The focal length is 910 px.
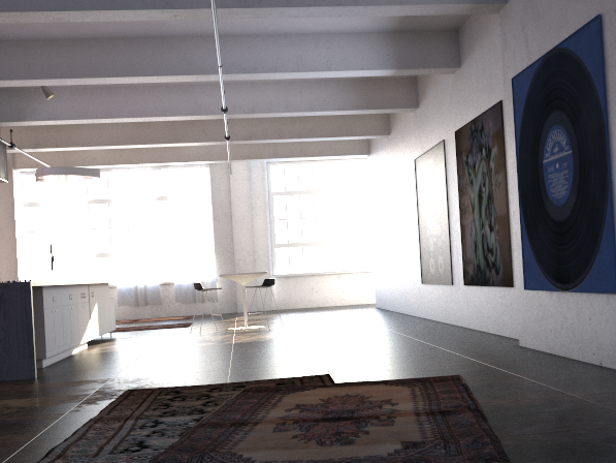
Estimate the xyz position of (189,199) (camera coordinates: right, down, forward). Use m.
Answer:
(-2.94, -0.78, 23.10)

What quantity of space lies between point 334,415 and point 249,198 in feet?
58.7

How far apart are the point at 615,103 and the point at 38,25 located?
7160mm

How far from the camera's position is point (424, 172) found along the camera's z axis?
48.2 feet

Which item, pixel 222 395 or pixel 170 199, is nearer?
pixel 222 395

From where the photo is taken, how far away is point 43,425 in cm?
600

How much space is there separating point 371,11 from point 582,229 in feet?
10.9

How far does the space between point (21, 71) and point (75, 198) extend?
1150 centimetres

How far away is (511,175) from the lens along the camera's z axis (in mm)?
9282

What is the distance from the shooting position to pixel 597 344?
7164mm

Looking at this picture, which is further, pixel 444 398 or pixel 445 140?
pixel 445 140

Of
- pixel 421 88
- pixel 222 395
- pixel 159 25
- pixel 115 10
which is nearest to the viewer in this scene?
pixel 222 395

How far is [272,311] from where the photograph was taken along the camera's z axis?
2229cm

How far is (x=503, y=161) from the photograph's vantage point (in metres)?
10.3

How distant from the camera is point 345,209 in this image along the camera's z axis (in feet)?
77.5

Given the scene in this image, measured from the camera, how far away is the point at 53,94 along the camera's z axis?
13765mm

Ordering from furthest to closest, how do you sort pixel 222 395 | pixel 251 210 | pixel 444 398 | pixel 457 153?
1. pixel 251 210
2. pixel 457 153
3. pixel 222 395
4. pixel 444 398

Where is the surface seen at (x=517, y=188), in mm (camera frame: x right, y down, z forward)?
(2108, -433, 9093)

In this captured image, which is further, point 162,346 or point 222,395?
point 162,346

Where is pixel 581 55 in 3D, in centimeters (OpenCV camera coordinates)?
(218, -141, 721)

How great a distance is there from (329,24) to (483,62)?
2008mm

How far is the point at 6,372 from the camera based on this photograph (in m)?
9.19

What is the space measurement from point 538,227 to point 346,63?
440 cm
